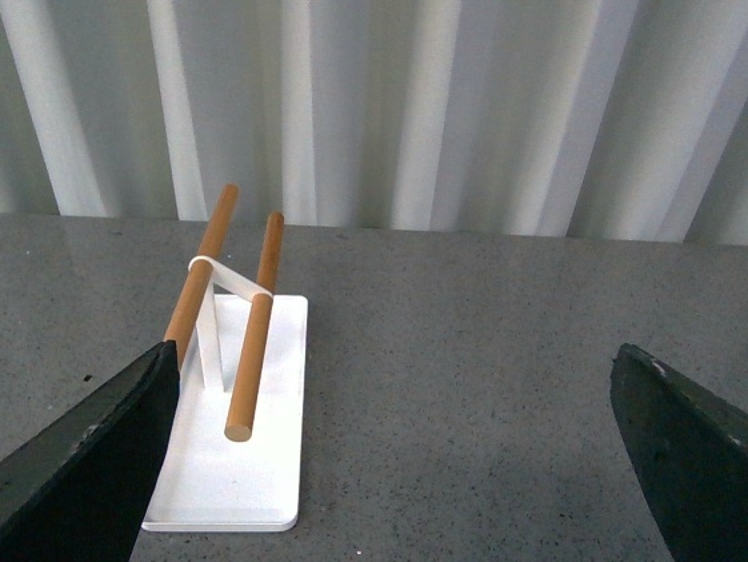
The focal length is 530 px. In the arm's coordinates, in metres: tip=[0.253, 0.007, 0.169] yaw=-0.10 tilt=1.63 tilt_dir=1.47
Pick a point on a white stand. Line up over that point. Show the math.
White stand: at (242, 471)
Where the gripper would land: below the picture
Gap right in the picture ≈ -0.074 m
Gap up in the picture ≈ 0.192 m
Picture right, in the arm's axes = (cos(yaw), sin(yaw)) = (cos(-0.10), sin(-0.10)) = (0.995, -0.100)
Picture up, in the arm's axes = (-sin(yaw), cos(yaw)) = (0.100, 0.995)
Move = gap right · picture right + gap up · picture up = -0.074 · (0.995, -0.100) + 0.192 · (0.100, 0.995) = (-0.054, 0.198) m
Target = tip + move = (0.253, 0.007) + (-0.054, 0.198) = (0.199, 0.205) m
Distance to move = √((-0.054)² + 0.198²) = 0.205 m
Already lined up (within 0.02 m)? 0.205 ≥ 0.02, so no
